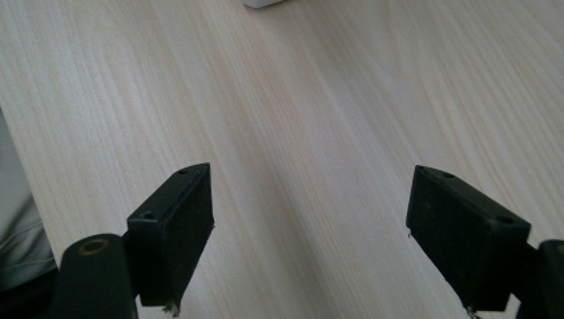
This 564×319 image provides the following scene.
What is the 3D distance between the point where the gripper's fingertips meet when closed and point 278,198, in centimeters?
7.0

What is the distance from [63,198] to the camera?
170mm

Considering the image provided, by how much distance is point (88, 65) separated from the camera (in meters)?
0.18

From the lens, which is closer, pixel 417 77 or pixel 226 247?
pixel 226 247

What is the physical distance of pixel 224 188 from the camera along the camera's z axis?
0.582 feet

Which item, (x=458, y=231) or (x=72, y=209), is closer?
(x=458, y=231)

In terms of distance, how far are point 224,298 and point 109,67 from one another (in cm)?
16.0

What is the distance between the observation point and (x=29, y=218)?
230 mm

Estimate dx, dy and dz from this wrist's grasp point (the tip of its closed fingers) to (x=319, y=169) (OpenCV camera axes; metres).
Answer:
(0.015, 0.000, 0.071)

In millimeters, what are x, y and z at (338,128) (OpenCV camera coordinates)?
(37, -20, 187)

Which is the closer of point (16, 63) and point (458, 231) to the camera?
point (458, 231)

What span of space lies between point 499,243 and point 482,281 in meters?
0.01

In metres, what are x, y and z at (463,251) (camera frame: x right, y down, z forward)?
(0.047, 0.024, 0.074)

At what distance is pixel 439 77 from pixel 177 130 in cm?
17.8

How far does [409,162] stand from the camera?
0.19 m

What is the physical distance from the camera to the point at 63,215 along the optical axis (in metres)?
0.17

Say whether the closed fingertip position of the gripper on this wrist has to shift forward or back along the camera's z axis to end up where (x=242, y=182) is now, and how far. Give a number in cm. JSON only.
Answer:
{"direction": "forward", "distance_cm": 6.6}

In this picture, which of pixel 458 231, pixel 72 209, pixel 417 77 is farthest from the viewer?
pixel 417 77

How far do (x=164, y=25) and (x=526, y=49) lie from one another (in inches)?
9.90

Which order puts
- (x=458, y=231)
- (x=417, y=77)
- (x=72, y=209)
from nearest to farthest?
1. (x=458, y=231)
2. (x=72, y=209)
3. (x=417, y=77)

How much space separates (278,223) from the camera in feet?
0.58

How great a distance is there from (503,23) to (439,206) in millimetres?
200

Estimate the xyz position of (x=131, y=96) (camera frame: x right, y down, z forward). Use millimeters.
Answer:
(-95, -40, 181)

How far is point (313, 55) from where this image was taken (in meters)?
0.19

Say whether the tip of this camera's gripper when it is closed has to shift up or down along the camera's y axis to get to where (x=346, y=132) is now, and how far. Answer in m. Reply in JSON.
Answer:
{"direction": "up", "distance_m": 0.024}

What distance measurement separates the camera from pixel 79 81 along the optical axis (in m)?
0.18
